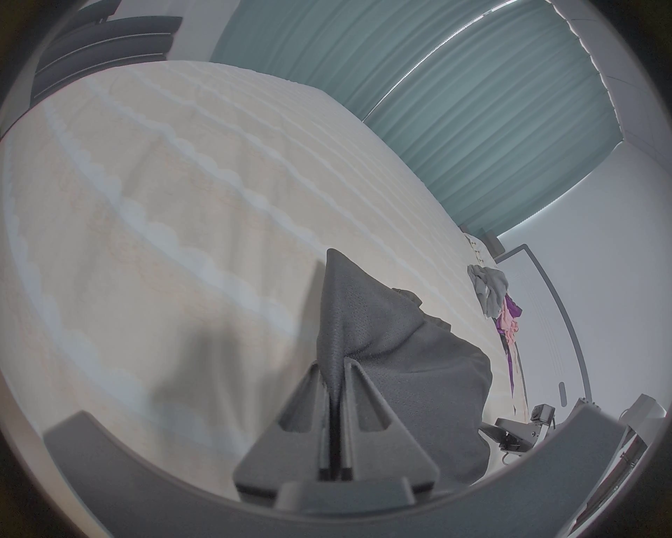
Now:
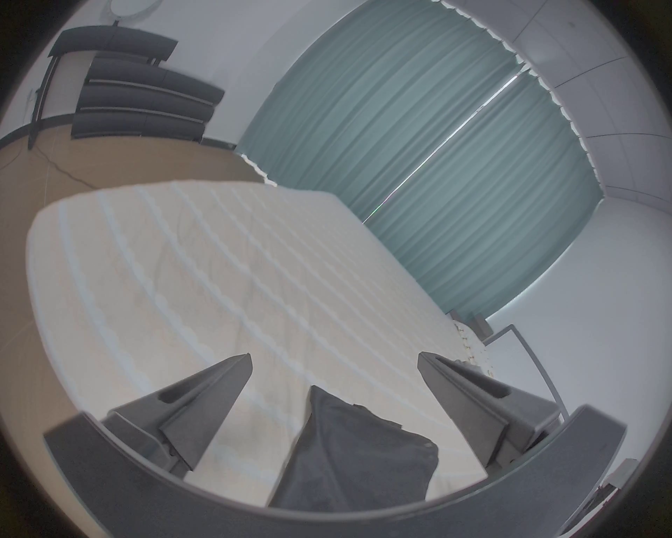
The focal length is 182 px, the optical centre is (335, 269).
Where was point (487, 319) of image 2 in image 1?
[499, 237]
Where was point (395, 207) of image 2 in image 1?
[397, 104]
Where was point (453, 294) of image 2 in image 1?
[463, 206]
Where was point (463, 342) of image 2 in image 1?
[476, 254]
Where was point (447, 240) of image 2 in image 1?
[458, 144]
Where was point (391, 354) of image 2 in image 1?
[411, 232]
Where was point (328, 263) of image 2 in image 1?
[316, 124]
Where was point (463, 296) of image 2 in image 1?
[474, 209]
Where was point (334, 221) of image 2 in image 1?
[323, 104]
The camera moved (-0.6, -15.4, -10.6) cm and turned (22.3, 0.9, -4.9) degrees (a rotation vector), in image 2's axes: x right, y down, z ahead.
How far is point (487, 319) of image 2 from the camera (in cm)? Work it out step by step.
In image 1: (499, 237)
Lens distortion: too large to triangulate
Estimated depth ≈ 159.6 cm
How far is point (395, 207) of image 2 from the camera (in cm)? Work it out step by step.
In image 1: (397, 104)
Lens distortion: too large to triangulate
Estimated depth ≈ 152.1 cm
